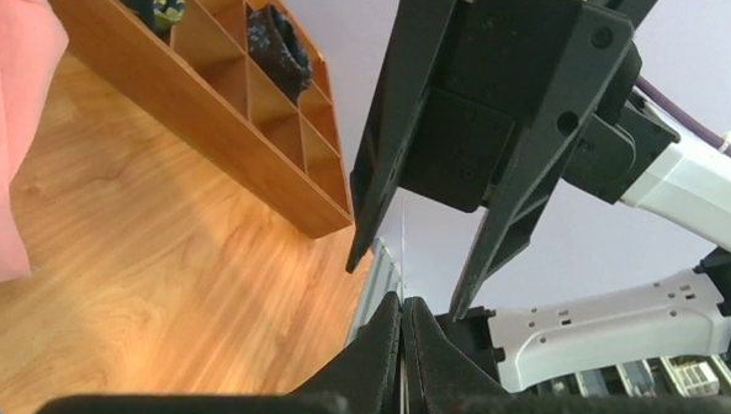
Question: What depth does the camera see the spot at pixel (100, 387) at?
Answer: 273 millimetres

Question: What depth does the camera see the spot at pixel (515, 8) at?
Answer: 198 millimetres

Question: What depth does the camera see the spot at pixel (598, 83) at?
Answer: 189 millimetres

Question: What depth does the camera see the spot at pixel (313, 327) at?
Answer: 499 millimetres

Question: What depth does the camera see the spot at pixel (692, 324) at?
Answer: 398 millimetres

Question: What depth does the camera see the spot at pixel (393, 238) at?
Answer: 803 millimetres

